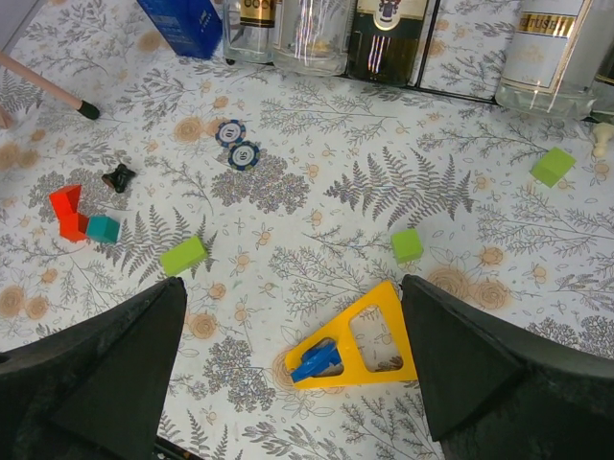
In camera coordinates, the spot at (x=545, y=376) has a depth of 2.5 in.
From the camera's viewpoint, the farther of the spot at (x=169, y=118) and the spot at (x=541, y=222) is the spot at (x=169, y=118).
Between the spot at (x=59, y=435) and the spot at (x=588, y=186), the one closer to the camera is the spot at (x=59, y=435).
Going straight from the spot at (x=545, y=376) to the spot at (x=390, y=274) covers 14.4 in.
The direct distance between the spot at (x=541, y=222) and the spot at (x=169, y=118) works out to 18.1 in.
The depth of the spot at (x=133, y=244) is 19.2 in.
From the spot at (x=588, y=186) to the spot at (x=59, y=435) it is 19.3 in.
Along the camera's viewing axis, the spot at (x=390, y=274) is 16.7 in out.
